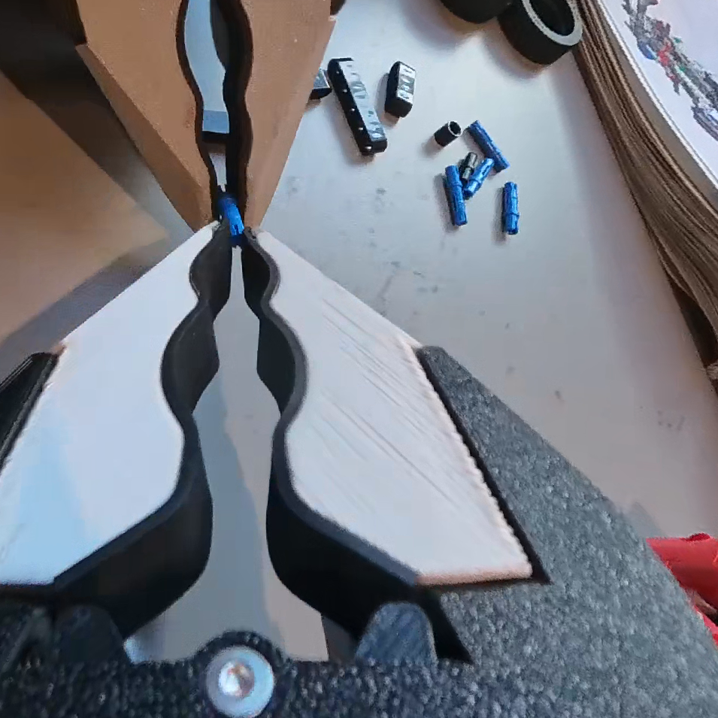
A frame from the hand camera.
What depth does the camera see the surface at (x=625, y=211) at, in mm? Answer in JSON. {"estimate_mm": 314}
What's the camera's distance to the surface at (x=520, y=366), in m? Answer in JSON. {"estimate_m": 0.247}
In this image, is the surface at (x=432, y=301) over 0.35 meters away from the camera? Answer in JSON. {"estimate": false}
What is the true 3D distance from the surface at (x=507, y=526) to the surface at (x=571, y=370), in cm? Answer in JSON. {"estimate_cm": 19.7}
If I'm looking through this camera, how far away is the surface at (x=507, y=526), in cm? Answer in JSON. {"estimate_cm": 7.7}
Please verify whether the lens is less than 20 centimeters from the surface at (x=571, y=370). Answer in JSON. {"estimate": false}
